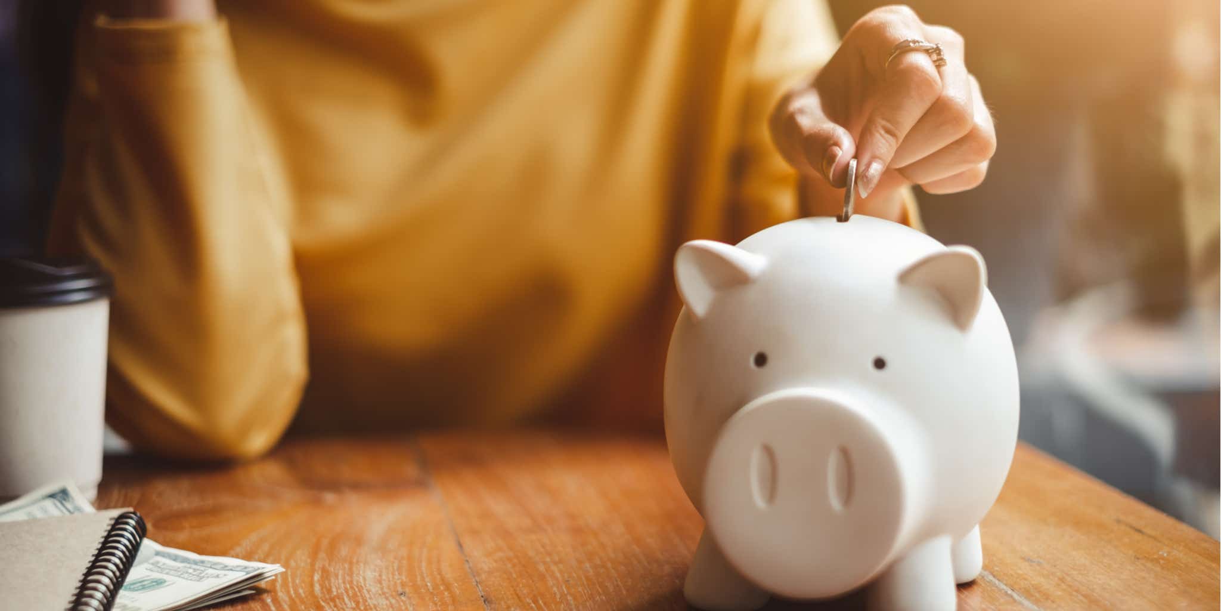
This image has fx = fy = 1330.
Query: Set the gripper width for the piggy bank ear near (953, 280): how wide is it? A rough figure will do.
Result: 3cm.
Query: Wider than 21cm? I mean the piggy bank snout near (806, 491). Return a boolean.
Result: False
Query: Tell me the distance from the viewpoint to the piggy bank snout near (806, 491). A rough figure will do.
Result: 53cm.
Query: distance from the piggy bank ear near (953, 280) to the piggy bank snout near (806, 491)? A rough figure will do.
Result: 11cm.
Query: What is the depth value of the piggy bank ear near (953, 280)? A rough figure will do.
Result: 54cm.
